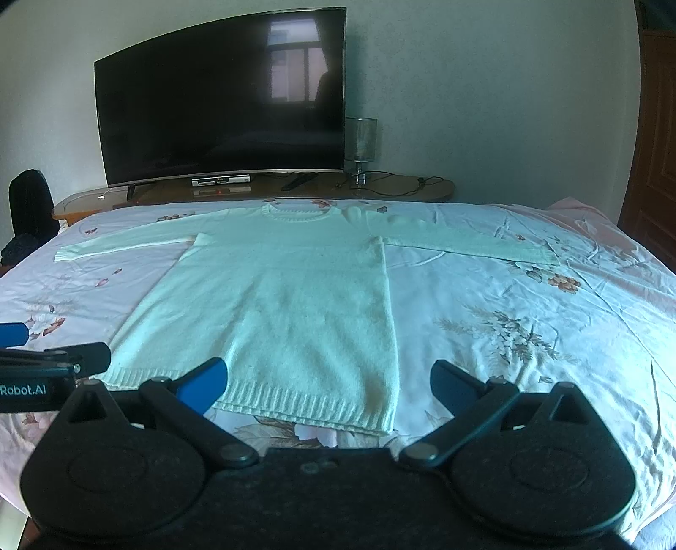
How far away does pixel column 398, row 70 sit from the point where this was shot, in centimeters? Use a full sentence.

Along the camera's viewing axis, pixel column 398, row 70 is 115.3 centimeters out.

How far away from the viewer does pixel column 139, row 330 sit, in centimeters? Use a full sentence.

From the lens, pixel column 139, row 330 is about 36.2 centimeters away.

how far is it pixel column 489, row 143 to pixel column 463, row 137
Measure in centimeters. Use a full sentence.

The real-world distance between pixel column 489, row 143 and pixel column 463, row 137 is approximately 14.3 centimeters.

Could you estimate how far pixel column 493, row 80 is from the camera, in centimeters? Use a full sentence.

Pixel column 493, row 80 is at a depth of 110.6 centimeters.

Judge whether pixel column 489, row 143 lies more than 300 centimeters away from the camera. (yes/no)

No

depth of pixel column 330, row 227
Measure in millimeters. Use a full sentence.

The range from the camera to pixel column 330, row 227 is 653 millimeters.

